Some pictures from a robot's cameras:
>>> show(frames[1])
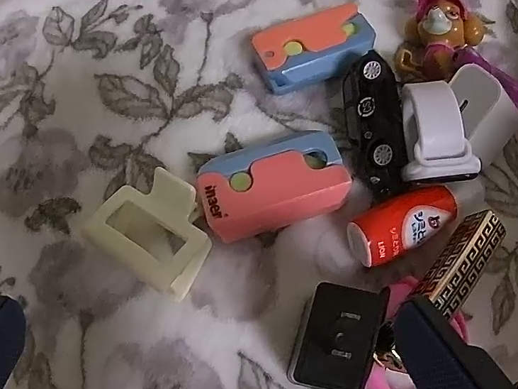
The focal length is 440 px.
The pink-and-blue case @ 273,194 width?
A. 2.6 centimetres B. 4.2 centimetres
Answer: B.
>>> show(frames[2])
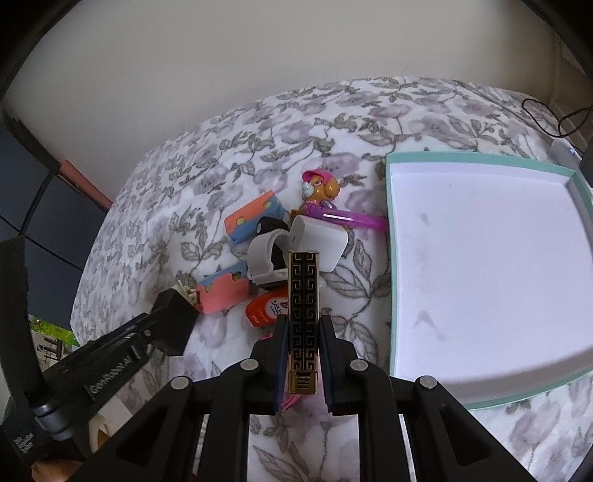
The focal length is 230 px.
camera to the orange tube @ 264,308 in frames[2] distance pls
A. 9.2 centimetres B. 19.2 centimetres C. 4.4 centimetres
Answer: B.
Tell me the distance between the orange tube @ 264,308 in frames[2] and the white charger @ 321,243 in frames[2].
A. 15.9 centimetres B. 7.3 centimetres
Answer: B.
